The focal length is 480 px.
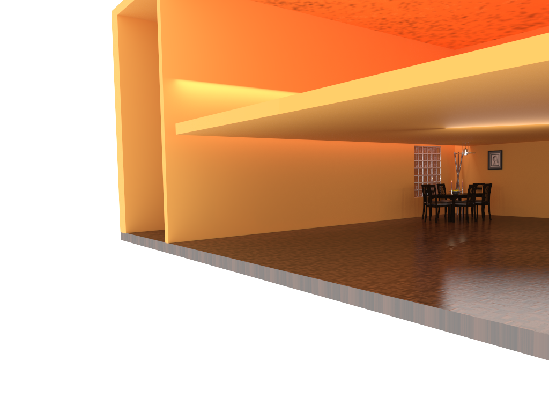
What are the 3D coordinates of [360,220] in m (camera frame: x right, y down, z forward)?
(1.86, 0.31, 10.35)

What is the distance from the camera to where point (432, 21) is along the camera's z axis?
9.86 metres

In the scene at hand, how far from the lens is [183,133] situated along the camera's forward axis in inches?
282

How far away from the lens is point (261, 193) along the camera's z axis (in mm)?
8775

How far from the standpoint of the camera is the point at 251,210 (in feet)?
28.4

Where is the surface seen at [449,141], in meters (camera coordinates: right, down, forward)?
(3.71, -1.37, 10.07)

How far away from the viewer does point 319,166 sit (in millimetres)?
9604

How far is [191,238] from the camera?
7.96m

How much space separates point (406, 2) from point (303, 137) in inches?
128

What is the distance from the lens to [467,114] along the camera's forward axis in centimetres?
554

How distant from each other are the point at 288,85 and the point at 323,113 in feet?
13.3

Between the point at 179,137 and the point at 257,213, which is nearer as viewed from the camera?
the point at 179,137

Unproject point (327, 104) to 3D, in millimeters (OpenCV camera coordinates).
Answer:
(505, -971, 4542)

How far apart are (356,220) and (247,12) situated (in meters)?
4.75

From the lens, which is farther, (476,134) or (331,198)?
(331,198)

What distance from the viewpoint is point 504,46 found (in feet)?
10.3

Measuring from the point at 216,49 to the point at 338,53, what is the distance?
2.88 meters

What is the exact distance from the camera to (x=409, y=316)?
3.89 meters

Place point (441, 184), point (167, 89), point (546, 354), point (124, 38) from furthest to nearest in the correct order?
1. point (441, 184)
2. point (124, 38)
3. point (167, 89)
4. point (546, 354)

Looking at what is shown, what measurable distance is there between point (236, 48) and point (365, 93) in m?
4.80

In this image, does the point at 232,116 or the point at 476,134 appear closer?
the point at 232,116

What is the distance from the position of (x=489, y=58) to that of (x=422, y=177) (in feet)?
28.4

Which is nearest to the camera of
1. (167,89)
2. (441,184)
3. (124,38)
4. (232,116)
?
(232,116)
